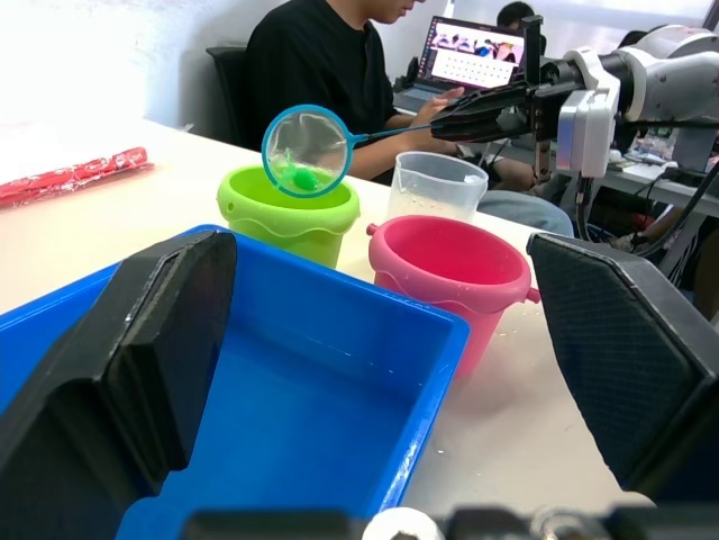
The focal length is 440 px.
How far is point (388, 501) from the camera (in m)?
0.148
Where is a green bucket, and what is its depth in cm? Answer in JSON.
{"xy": [308, 227], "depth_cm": 31.3}
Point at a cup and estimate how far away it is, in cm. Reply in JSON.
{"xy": [445, 263], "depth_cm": 34.4}
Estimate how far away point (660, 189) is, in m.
0.982
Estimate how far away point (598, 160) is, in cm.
26.2
